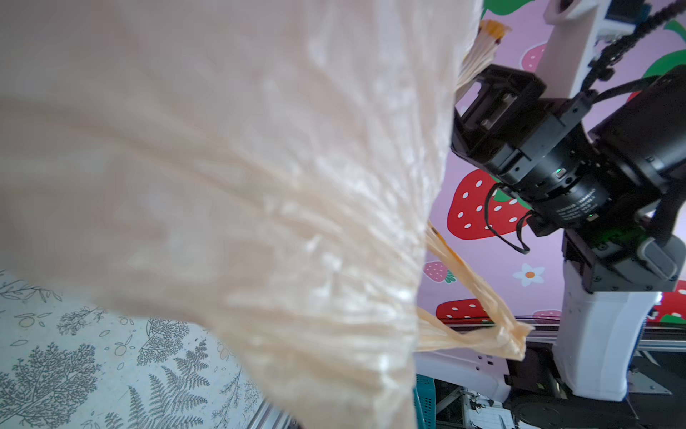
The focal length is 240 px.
shallower of pixel x=365, y=415 and pixel x=531, y=220 = pixel x=365, y=415
range pixel x=484, y=190 to pixel x=365, y=415 (inches) = 22.9
measured distance pixel x=224, y=361 to pixel x=585, y=201 (inches) = 17.4
nearest to cam (pixel x=60, y=407|pixel x=224, y=361) = pixel x=60, y=407
range pixel x=531, y=220 to pixel x=199, y=362 (inches) = 16.5
pixel x=585, y=201 or pixel x=199, y=362 in front = pixel x=585, y=201
camera-to-pixel x=484, y=190 distance (inches) = 22.2
